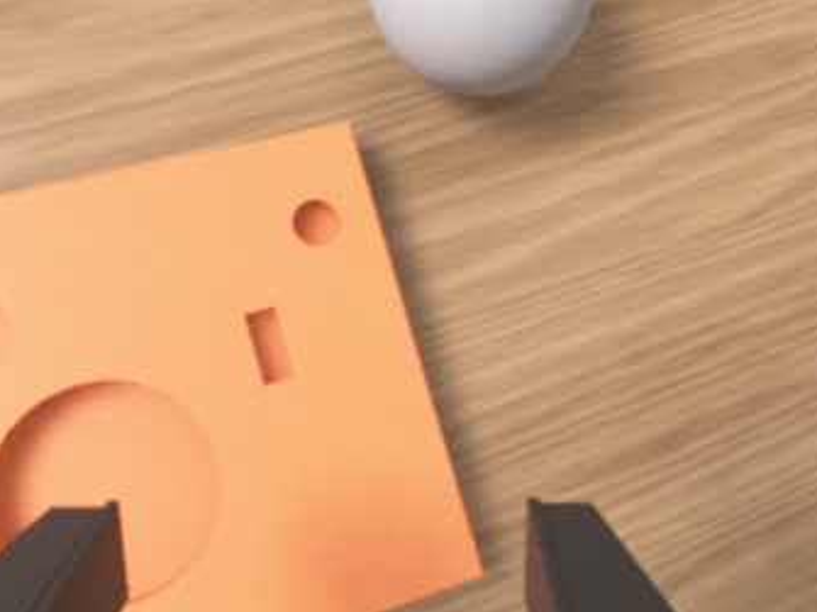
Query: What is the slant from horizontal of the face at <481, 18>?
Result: 49°
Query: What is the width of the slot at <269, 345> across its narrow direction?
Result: 5 mm
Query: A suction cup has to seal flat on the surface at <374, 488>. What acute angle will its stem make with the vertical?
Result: 0°
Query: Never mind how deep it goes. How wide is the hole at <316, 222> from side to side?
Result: 8 mm
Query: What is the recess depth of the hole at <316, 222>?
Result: 5 mm
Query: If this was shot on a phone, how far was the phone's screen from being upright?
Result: 75°
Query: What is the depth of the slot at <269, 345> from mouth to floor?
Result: 4 mm
